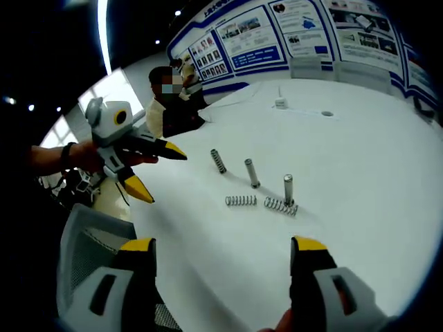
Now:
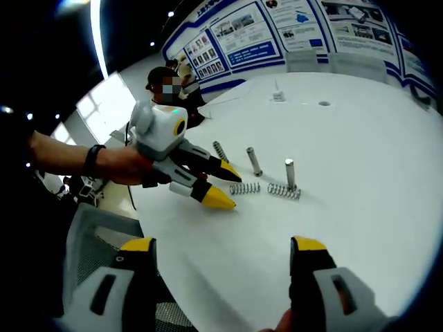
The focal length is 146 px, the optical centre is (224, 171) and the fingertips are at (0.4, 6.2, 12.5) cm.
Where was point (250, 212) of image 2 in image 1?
[246, 224]
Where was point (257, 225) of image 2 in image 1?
[251, 238]
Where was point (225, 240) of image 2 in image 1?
[221, 247]
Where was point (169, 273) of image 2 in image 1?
[164, 275]
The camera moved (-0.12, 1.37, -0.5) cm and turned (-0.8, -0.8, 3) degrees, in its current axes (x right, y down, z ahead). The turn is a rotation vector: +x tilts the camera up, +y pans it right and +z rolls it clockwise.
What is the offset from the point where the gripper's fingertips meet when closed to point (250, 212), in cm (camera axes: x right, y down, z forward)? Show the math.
Same point in image 1: (246, 224)
Lens distortion: small
Corrected for the turn = (246, 224) rotated by (0.8, 0.8, -3) degrees = (251, 221)
Parallax in y = 221 - 212 = 9 px, too small to triangulate
Estimated depth ≈ 21.0 cm
Right of the camera ≈ 4.0 cm
Down from the camera ≈ 6.2 cm
From the fingertips = (right, down, depth) - fingertips = (4.0, 6.2, 21.0) - (0.4, 6.2, 12.5) = (3.6, 0.0, 8.5) cm
Between the fingers? no
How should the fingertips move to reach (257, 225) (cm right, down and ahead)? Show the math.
Same point in image 1: (251, 238)
Lens distortion: small
Corrected for the turn = (251, 238) rotated by (0.8, 0.8, -3) degrees = (256, 234)
Parallax in y = 234 - 225 = 9 px, too small to triangulate
Estimated depth ≈ 19.1 cm
Right of the camera ≈ 4.6 cm
Down from the camera ≈ 7.6 cm
From the fingertips = (right, down, depth) - fingertips = (4.6, 7.6, 19.1) - (0.4, 6.2, 12.5) = (4.2, 1.4, 6.6) cm
Between the fingers? no
